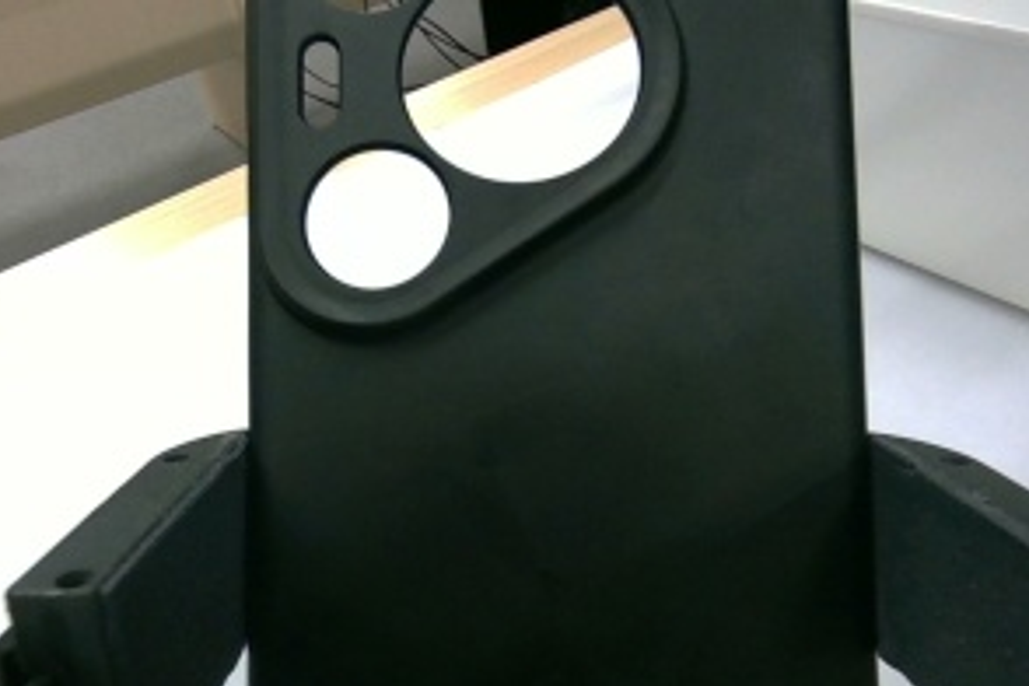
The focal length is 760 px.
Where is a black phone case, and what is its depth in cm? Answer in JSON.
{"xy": [565, 656], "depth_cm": 8.8}
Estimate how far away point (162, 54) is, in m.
1.471
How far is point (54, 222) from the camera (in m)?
1.816
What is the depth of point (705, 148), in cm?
8.6
